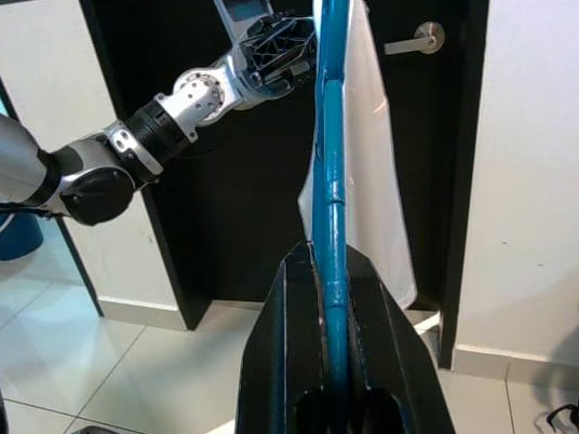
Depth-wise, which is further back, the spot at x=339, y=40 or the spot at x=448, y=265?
spot at x=448, y=265

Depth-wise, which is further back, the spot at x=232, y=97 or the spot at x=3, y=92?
spot at x=3, y=92

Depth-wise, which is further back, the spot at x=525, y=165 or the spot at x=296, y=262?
spot at x=525, y=165

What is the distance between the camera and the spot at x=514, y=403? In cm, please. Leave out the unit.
101.8

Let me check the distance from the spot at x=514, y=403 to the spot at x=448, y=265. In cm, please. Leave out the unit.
35.8

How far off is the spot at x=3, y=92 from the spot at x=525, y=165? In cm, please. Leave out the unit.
122.7

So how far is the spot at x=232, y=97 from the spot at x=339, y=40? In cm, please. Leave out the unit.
34.4

